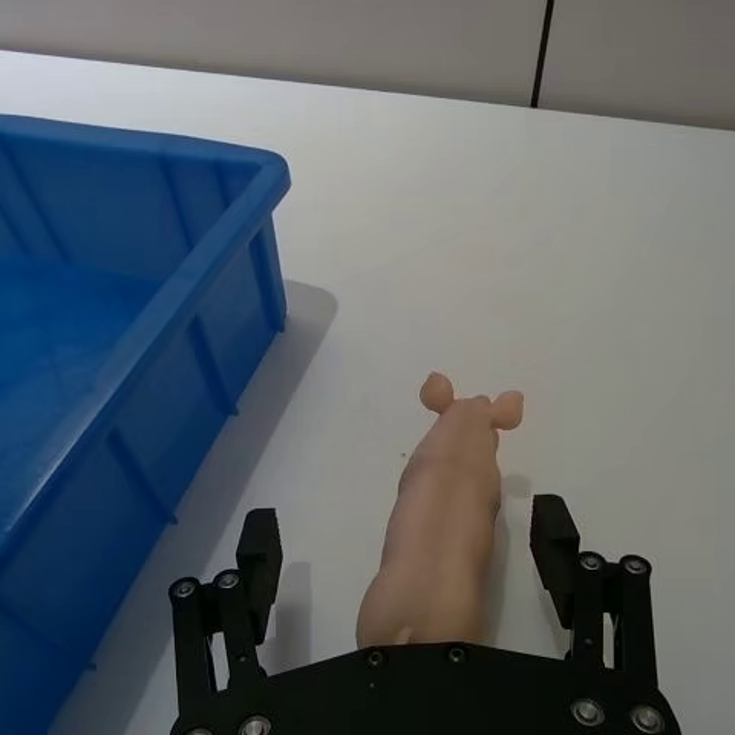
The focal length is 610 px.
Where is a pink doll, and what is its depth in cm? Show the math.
Pixel: (450, 492)
Edges: (394, 508), (497, 525)
Apparent size = sqrt((497 - 394)^2 + (525 - 508)^2) = 104 px
Actual size ≈ 2.7 cm
Depth = focal length * actual size / apparent size = 610 * 2.7 / 104 = 15.8 cm
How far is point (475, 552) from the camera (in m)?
0.146
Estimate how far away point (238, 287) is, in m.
0.210
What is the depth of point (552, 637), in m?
0.174
